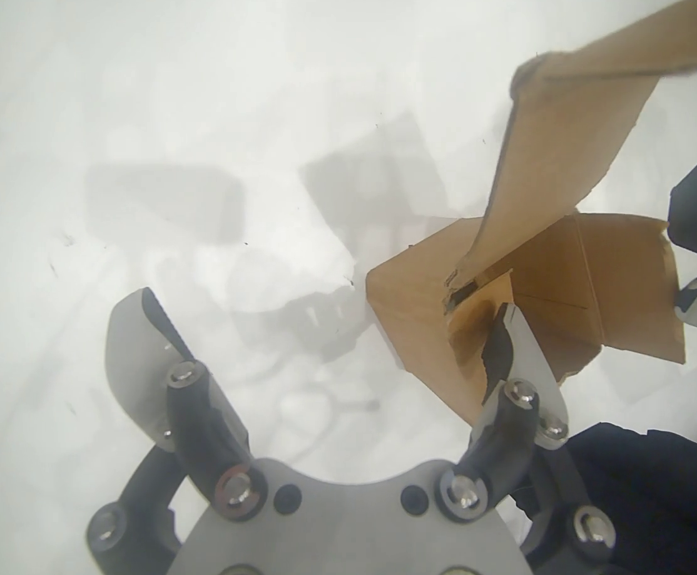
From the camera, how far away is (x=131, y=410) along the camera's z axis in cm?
7.7

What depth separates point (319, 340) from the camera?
18.7 cm

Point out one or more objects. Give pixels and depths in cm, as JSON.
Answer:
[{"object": "carton", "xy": [417, 325], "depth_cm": 13.9}]

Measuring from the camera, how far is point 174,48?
0.464 ft

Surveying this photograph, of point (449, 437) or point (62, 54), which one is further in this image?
point (449, 437)

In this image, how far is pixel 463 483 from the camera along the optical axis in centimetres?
5.8

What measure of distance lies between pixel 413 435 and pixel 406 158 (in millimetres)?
196

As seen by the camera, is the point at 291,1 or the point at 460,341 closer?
the point at 460,341

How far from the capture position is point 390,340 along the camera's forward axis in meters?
0.197

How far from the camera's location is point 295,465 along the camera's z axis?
0.196 m

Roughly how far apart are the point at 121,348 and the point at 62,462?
14.2 cm

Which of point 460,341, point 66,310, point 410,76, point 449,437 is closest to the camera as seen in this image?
point 460,341

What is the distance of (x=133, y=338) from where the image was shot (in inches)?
3.27

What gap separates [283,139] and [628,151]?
0.966 ft

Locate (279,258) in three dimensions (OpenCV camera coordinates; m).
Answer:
(-0.039, -0.017, 0.172)

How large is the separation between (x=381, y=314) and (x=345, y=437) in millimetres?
93

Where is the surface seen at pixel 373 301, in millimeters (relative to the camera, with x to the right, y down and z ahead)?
(15, 8, 181)

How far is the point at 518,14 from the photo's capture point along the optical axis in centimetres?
19.1
